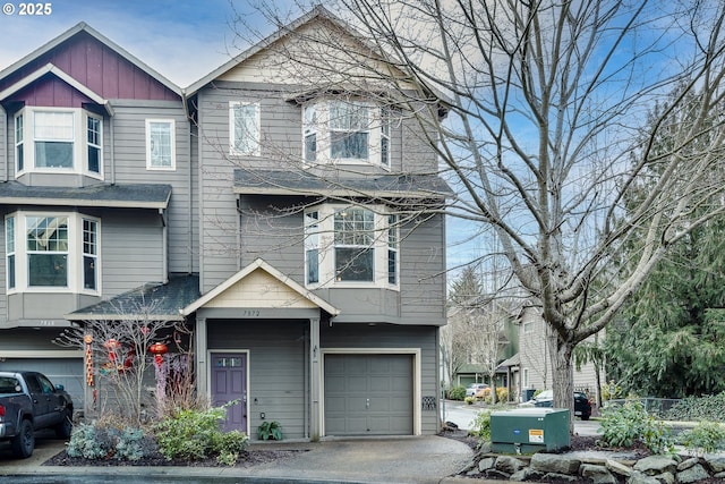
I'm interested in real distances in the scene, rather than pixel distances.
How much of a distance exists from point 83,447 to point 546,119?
10259mm

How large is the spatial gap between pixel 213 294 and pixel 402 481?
6.50m

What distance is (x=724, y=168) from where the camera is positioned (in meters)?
14.0

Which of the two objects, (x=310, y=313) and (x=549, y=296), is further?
(x=310, y=313)

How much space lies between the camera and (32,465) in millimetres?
13727

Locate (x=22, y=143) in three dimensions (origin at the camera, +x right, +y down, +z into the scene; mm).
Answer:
(-8429, -2440, 18750)

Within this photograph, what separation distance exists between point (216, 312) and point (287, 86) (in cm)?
594

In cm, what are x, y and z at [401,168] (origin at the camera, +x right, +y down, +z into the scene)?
(96, -182, 1867)

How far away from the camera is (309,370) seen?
60.2 ft

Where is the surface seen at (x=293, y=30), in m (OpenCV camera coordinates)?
(-1.19, -3.67, 13.13)

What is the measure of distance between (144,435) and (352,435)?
6215mm

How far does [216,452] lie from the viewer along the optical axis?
1442cm

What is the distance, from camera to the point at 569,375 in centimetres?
1442

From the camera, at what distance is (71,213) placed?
18.3 meters

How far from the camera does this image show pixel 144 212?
19094mm

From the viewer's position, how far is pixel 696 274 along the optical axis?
925 inches

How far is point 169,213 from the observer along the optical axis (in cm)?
1961

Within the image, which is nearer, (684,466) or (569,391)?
(684,466)

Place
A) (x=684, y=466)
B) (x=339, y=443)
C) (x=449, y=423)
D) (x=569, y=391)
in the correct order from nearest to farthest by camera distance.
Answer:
(x=684, y=466) < (x=569, y=391) < (x=339, y=443) < (x=449, y=423)

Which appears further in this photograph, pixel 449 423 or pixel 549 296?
pixel 449 423

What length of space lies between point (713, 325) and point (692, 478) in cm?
1249

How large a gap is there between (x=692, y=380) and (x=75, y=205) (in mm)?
18761

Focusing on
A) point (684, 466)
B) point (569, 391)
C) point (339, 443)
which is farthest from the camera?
point (339, 443)
